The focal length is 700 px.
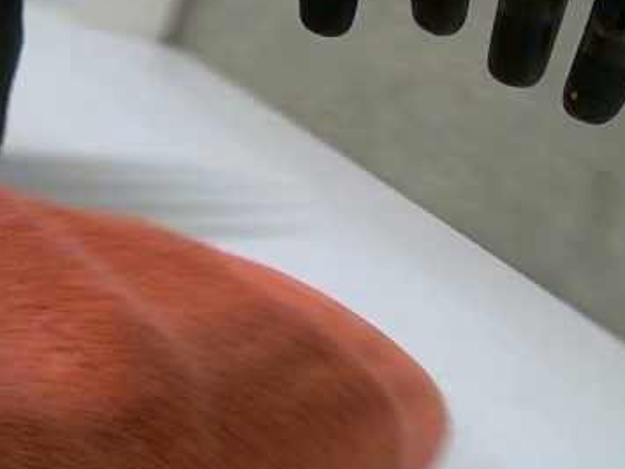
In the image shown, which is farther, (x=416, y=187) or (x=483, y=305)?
(x=416, y=187)

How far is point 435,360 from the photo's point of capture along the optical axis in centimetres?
40.6

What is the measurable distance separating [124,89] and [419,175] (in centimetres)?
31.2

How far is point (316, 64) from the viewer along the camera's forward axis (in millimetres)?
819

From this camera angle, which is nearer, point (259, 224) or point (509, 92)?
point (259, 224)

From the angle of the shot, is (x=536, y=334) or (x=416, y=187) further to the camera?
(x=416, y=187)

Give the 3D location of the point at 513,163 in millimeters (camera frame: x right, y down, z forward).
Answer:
(195, -69, 682)

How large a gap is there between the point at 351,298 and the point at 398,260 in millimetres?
121

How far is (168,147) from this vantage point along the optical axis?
55.6 centimetres

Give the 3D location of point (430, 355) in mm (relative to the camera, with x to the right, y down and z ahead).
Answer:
(70, 72, 410)

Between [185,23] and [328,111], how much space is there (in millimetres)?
272

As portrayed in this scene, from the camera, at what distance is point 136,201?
0.431 m

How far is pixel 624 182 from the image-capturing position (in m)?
0.622

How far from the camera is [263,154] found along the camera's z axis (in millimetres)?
661

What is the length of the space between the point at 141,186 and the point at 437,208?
367 mm

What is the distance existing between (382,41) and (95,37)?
0.328 m

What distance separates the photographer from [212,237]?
0.428 meters

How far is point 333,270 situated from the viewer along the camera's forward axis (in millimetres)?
466

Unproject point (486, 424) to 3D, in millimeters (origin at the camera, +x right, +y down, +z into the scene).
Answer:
(92, 100, 362)

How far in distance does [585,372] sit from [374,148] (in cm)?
36.2

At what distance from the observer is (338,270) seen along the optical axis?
1.545ft
